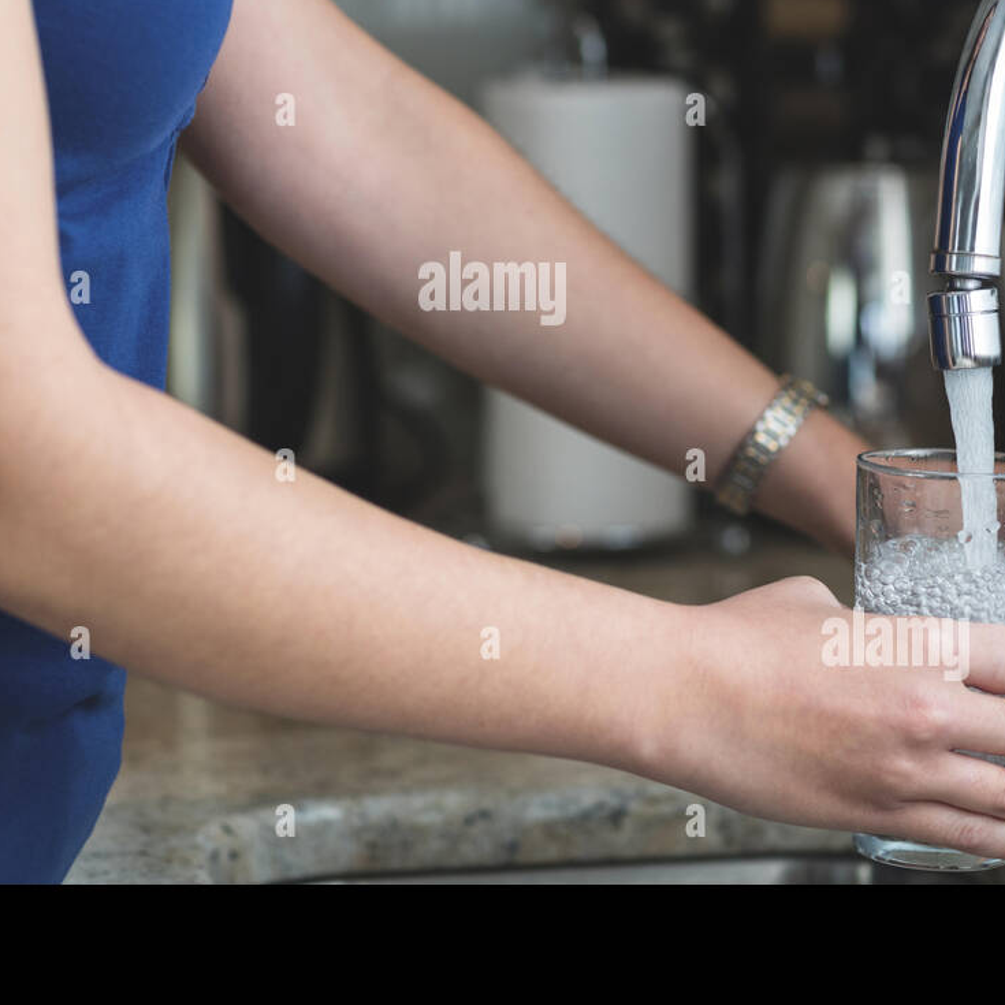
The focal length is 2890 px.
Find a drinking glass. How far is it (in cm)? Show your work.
Pixel: (952, 569)
Edge pixels: (930, 868), (952, 451)
Apparent size = √((952 - 930)² + (868 - 451)²) = 418 px
True size ≈ 12.9 cm
Depth = focal length × true size / apparent size = 2890 × 12.9 / 418 = 89.2 cm
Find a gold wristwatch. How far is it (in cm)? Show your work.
Pixel: (766, 442)
Edge pixels: (724, 505), (806, 380)
Apparent size = √((806 - 724)² + (505 - 380)²) = 149 px
True size ≈ 5.3 cm
Depth = focal length × true size / apparent size = 2890 × 5.3 / 149 = 102.8 cm
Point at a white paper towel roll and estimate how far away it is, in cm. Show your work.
Pixel: (650, 224)
Edge pixels: (574, 544), (614, 78)
Apparent size = √((614 - 574)² + (544 - 78)²) = 468 px
True size ≈ 25.2 cm
Depth = focal length × true size / apparent size = 2890 × 25.2 / 468 = 155.6 cm
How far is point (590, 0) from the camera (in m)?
1.71
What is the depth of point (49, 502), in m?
0.75
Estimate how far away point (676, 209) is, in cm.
158.1
